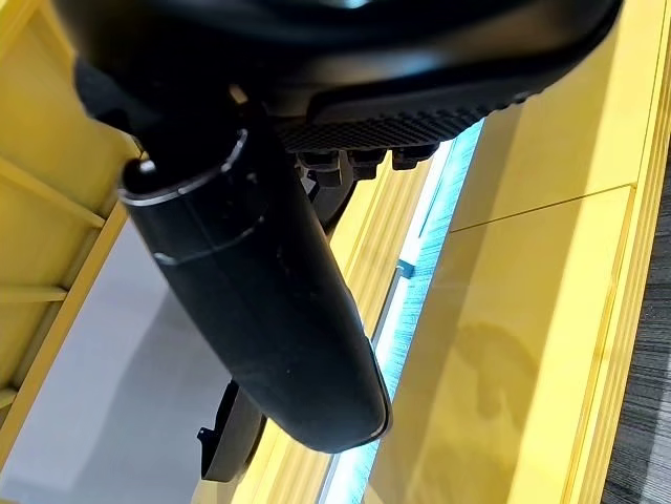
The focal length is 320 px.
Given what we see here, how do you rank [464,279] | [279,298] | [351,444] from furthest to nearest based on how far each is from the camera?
[464,279] → [351,444] → [279,298]

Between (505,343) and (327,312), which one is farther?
(505,343)

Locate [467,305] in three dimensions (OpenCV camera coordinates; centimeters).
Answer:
(26.5, 8.7, 63.8)

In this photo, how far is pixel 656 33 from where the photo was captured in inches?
20.50

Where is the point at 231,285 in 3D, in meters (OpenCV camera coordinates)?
(-0.021, 0.005, 0.064)

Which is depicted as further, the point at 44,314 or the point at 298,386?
the point at 44,314

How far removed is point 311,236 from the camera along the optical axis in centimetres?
6.9

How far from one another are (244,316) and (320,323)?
0.056ft

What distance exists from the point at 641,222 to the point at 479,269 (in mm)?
264

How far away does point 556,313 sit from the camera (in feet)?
1.51

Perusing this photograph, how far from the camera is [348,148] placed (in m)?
0.07

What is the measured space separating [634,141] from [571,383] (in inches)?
15.00

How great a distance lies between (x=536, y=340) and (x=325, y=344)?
1.655ft

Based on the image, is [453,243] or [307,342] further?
[453,243]

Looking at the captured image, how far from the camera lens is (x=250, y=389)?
0.262 feet

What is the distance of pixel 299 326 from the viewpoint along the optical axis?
0.234ft

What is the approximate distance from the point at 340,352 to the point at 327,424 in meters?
0.03

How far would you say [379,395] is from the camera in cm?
9.6

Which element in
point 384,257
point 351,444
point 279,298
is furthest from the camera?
point 384,257

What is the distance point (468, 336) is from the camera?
1.958ft

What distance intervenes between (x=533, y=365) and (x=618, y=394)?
0.321 feet

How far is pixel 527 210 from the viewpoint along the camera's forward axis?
60.7 cm

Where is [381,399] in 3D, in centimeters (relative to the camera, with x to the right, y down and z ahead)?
(1.4, 4.3, 9.8)
